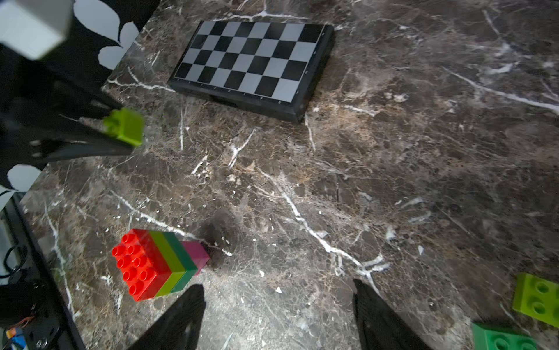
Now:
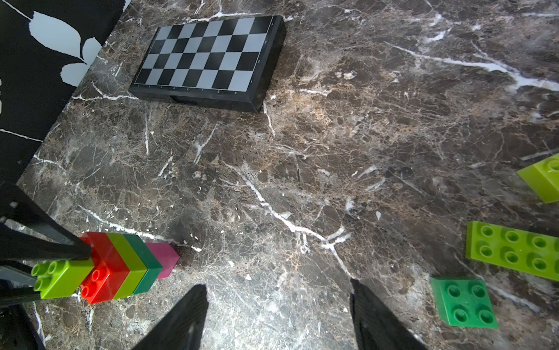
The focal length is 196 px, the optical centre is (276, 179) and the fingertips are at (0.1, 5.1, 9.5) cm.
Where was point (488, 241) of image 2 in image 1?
[542, 298]
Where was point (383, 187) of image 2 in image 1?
[428, 222]
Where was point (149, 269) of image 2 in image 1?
[186, 271]
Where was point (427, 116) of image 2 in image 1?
[483, 153]
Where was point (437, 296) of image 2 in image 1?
[479, 344]
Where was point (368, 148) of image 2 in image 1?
[415, 179]
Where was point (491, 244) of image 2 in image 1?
[545, 302]
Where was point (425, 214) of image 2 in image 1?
[472, 256]
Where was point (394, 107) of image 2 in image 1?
[447, 138]
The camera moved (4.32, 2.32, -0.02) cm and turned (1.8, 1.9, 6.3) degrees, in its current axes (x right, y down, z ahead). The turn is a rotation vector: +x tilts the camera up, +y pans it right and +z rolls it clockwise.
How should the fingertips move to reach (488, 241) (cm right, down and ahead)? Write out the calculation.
Match in image 1: (542, 298)
Lens distortion: small
With the camera's turn undone = (542, 298) rotated by (-1.8, -1.9, -6.3) degrees = (540, 272)
Shift in x = 540 - 488 = 52 px
Pixels from centre = 540 - 276 = 264 px
Depth = (focal length * move right - pixels from centre * move ahead) / shift = (196 * 4.32 - 264 * (-0.02)) / 52 = (846.72 - (-5.28)) / 52 = 852 / 52 = 16.4 cm
Right of the camera ~ 17.8 cm
Down from the camera ~ 4.8 cm
Offset = (right, down, depth) - fingertips = (17.8, 4.8, 16.4) - (0.1, 5.1, 9.5) = (17.7, -0.3, 6.9) cm
Between the fingers? no
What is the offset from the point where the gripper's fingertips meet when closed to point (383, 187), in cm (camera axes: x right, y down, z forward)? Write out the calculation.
Match in image 1: (428, 222)
Lens distortion: small
With the camera's turn undone = (428, 222) rotated by (-1.8, -1.9, -6.3) degrees = (423, 211)
Shift in x = 423 - 383 = 40 px
Pixels from centre = 423 - 276 = 147 px
Depth = (focal length * move right - pixels from centre * move ahead) / shift = (196 * 4.32 - 147 * (-0.02)) / 40 = (846.72 - (-2.94)) / 40 = 849.66 / 40 = 21.2 cm
Right of the camera = (x - centre x) * depth / focal length = (383 - 276) * 21.2 / 196 = 11.6 cm
Down from the camera = (y - centre y) * depth / focal length = (187 - 179) * 21.2 / 196 = 0.9 cm
Offset = (right, down, depth) - fingertips = (11.6, 0.9, 21.2) - (0.1, 5.1, 9.5) = (11.5, -4.2, 11.7) cm
Between the fingers? no
